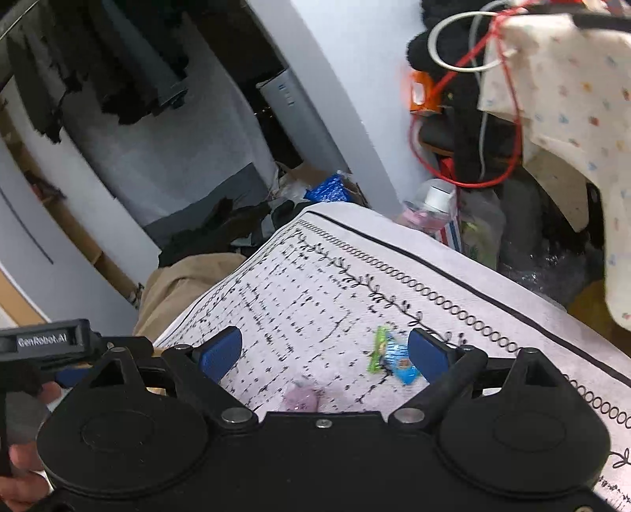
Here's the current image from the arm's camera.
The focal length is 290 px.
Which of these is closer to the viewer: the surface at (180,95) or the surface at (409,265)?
The surface at (409,265).
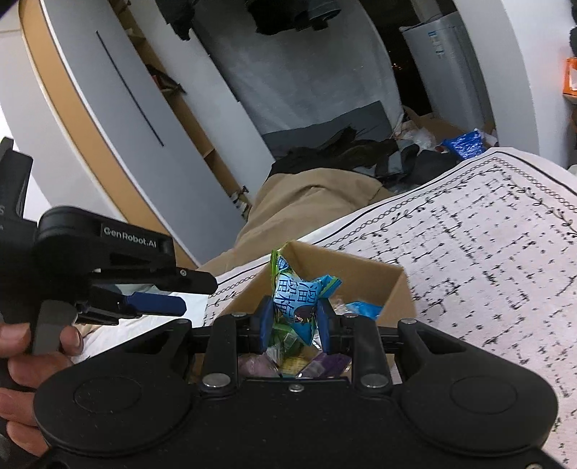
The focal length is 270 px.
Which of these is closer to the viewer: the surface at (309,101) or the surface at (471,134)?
The surface at (471,134).
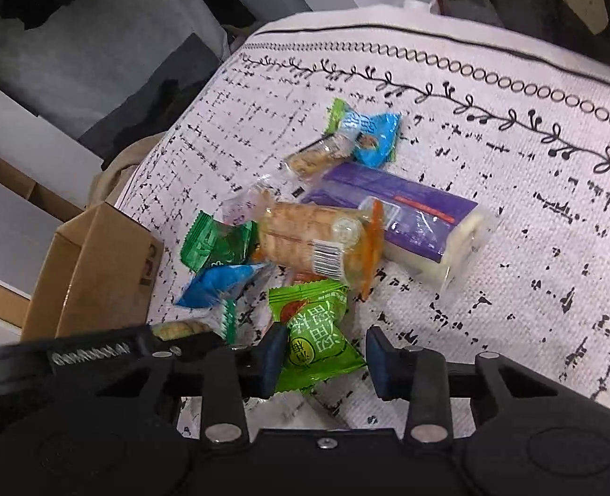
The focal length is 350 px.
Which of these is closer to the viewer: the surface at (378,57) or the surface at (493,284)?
The surface at (493,284).
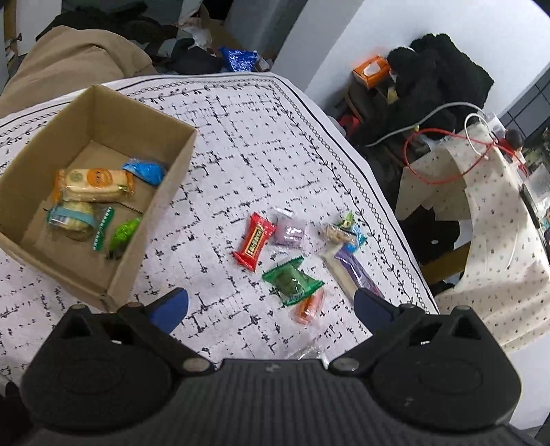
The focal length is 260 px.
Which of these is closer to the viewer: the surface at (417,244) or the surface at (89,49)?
The surface at (89,49).
